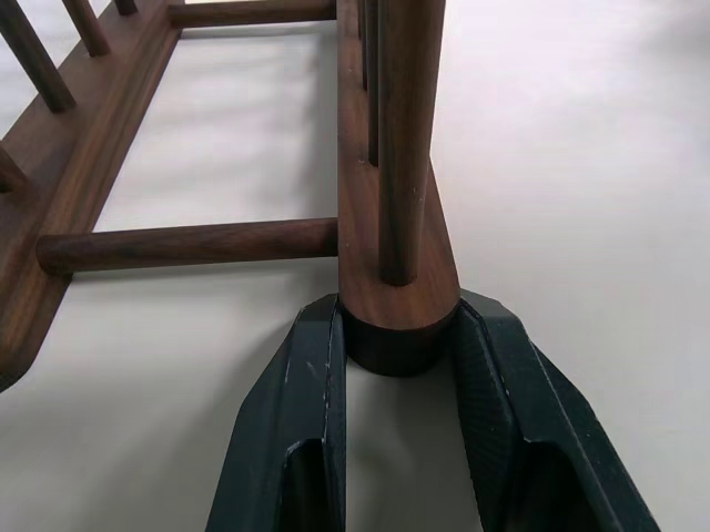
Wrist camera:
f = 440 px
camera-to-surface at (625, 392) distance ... 9.2 cm
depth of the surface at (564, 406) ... 6.3 cm
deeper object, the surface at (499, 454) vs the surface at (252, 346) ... the surface at (252, 346)
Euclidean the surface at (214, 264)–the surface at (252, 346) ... 2.7 cm
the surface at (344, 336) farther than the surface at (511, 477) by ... 2.6 cm
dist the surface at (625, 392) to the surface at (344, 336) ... 6.1 cm
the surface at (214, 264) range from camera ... 11.6 cm
